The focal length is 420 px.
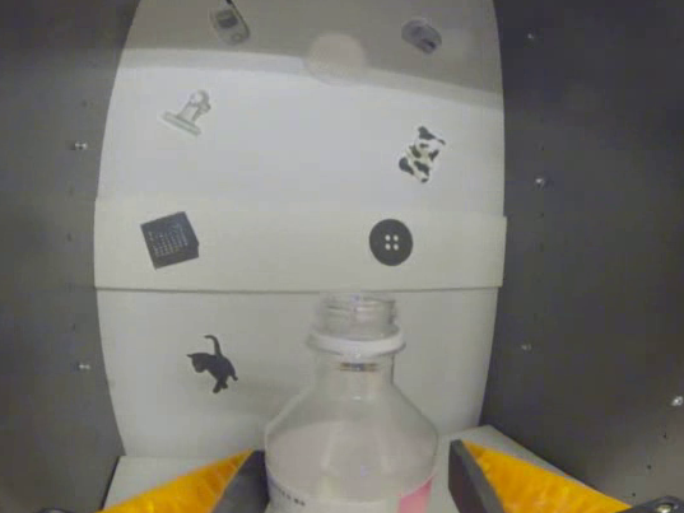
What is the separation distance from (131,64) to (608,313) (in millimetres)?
447

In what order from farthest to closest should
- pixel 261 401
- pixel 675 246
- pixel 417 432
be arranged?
pixel 261 401 > pixel 675 246 > pixel 417 432

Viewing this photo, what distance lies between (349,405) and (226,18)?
1.189 ft

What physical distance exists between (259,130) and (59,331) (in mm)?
229

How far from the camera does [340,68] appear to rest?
331mm

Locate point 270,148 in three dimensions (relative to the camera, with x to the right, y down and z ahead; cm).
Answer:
(-5.8, -9.9, 31.6)

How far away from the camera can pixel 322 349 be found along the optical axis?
128 millimetres

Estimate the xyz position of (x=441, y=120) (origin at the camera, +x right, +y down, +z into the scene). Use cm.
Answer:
(9.4, -14.8, 36.1)

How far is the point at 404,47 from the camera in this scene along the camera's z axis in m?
0.349

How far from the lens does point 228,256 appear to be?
0.309 m

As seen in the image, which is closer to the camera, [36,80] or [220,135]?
[36,80]

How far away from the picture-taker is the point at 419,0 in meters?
0.353

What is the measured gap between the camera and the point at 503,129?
382 millimetres

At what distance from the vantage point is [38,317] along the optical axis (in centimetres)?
18.3

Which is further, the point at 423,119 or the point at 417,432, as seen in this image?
the point at 423,119

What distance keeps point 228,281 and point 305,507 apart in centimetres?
22.3

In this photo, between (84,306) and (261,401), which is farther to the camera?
(261,401)

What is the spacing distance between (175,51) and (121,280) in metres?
0.222

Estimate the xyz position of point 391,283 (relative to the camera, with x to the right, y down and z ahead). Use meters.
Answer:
(0.043, 0.026, 0.348)

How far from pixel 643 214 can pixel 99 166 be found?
410 mm

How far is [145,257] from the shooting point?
11.44 inches

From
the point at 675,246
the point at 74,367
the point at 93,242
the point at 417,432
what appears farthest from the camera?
the point at 93,242

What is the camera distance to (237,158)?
30.9cm
